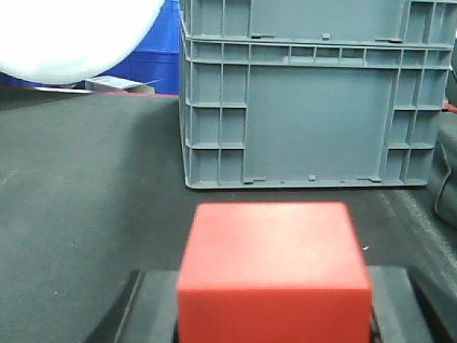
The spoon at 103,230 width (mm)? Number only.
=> Not in view.
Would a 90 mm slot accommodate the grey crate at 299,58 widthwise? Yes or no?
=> No.
